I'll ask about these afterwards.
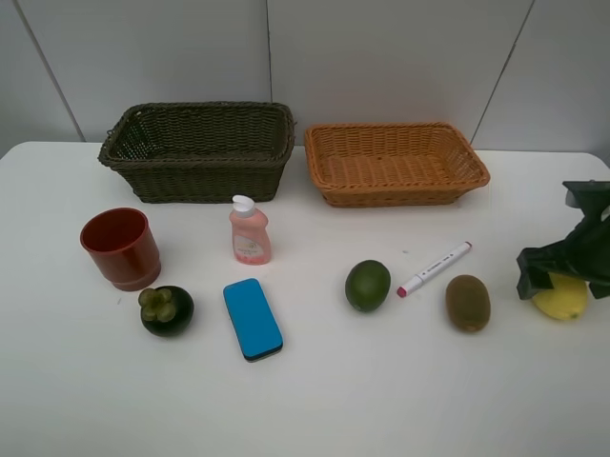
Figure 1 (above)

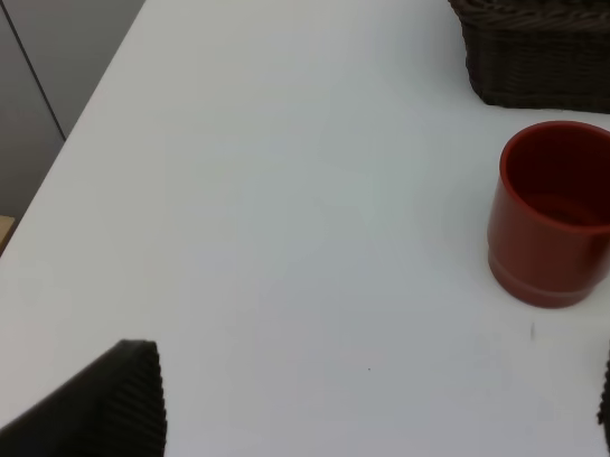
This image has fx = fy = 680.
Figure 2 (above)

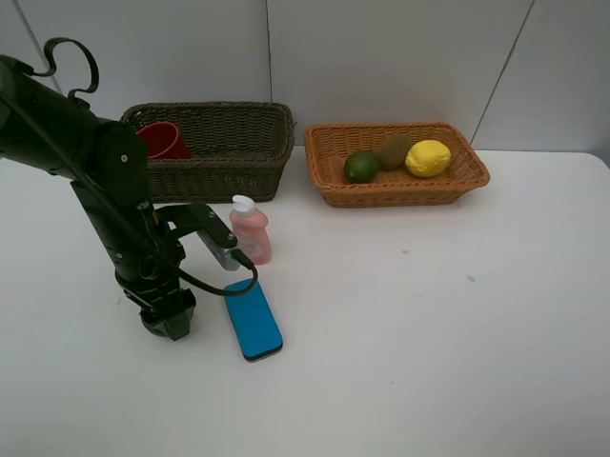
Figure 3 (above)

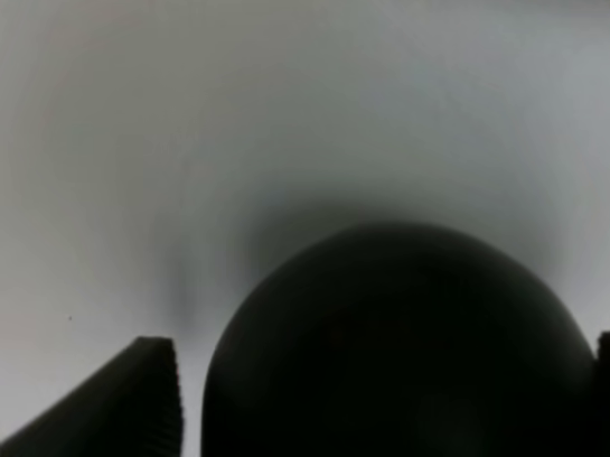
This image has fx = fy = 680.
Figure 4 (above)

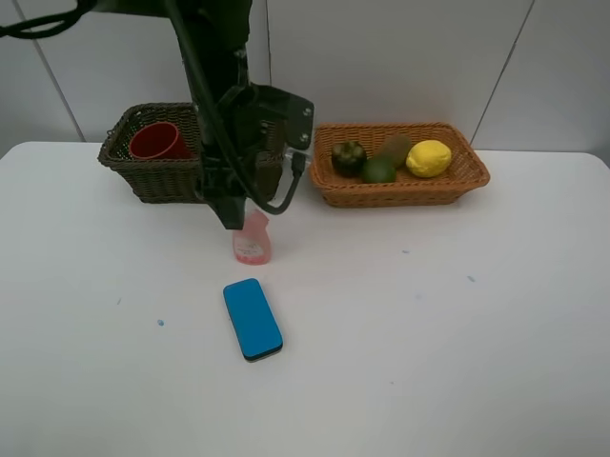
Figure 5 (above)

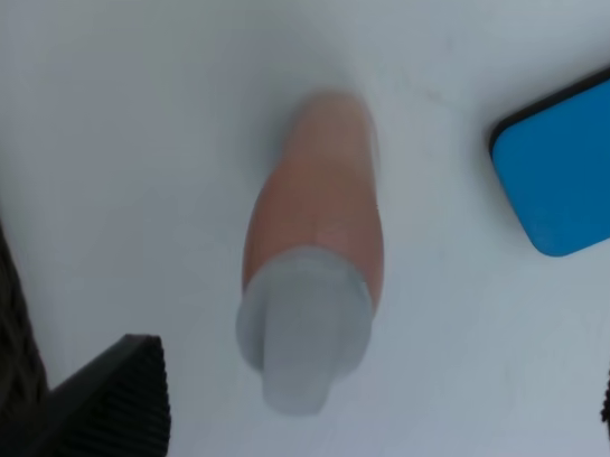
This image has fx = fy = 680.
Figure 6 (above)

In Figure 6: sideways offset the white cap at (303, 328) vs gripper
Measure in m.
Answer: 0.015 meters left
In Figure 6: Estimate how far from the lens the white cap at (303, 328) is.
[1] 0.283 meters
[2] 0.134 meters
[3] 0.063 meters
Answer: 2
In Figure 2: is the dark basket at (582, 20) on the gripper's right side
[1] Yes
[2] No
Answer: 1
